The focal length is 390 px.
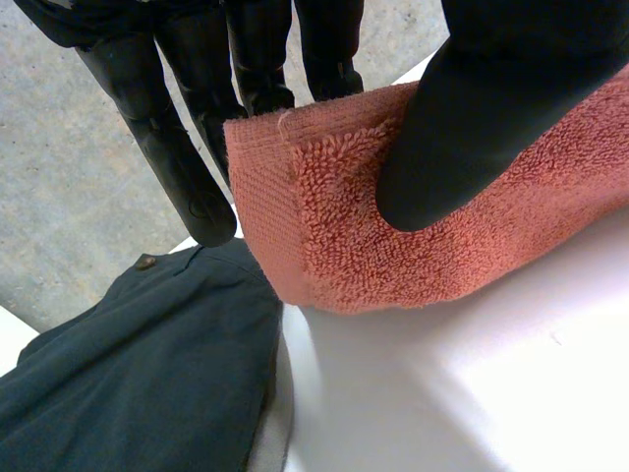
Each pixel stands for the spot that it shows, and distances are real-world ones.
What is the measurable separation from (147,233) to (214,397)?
45.4 cm

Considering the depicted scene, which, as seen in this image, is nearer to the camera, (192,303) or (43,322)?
(192,303)

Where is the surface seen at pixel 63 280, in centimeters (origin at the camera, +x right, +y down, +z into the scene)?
(-37.7, 6.2, 57.3)

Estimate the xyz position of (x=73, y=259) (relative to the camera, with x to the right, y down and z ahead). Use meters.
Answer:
(-0.360, 0.029, 0.569)

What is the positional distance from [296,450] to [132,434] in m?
0.086

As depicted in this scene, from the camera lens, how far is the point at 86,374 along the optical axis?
0.219m

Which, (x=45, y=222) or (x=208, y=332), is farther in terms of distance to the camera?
(x=45, y=222)

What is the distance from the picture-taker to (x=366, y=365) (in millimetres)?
237

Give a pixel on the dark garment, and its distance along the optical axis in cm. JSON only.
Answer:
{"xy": [139, 365], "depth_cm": 22.2}

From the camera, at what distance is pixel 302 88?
623 mm

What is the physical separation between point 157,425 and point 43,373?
0.076 metres

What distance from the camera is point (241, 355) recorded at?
240 millimetres

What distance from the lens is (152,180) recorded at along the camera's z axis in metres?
0.578

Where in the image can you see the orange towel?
(325, 226)

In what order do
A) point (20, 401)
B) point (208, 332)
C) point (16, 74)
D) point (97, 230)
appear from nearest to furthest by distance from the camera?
1. point (20, 401)
2. point (208, 332)
3. point (16, 74)
4. point (97, 230)

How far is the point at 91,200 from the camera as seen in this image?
55.5 centimetres

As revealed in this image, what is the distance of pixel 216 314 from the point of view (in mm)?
265

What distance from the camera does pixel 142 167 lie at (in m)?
0.567
